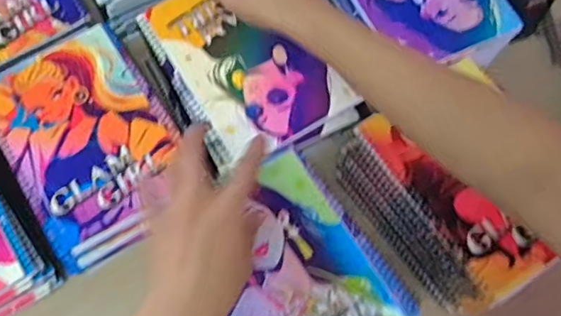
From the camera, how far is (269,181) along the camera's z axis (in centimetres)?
52.7

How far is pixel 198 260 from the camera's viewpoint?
14.11 inches

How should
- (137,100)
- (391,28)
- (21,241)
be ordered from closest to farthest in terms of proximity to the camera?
(21,241) → (137,100) → (391,28)

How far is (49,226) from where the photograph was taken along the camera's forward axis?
48.2cm

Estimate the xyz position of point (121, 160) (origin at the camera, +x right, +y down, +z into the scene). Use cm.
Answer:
(-15.5, 0.3, 51.4)

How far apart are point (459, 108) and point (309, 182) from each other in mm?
179

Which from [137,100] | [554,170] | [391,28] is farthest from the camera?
[391,28]

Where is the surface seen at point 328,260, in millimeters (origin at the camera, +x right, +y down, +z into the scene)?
(43, 95, 504)

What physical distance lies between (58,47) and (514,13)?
48.6 cm

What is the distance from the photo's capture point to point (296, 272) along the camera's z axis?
49.5 cm

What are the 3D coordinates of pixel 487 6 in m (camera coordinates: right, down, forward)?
(0.220, -0.162, 0.618)

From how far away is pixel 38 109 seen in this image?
52.4cm

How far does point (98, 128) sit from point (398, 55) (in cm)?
29.3

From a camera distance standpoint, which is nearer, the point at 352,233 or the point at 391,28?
the point at 352,233

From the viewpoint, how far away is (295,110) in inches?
21.51

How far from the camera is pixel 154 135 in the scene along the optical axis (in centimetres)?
52.3

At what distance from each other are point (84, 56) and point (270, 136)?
0.21 meters

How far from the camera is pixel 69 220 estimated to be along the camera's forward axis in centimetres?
48.9

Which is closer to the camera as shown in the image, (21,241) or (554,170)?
(554,170)

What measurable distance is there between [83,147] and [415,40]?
36.0 centimetres

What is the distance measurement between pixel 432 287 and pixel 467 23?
0.928 feet

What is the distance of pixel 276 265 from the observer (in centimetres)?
49.4

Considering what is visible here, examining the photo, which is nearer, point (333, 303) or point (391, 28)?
point (333, 303)
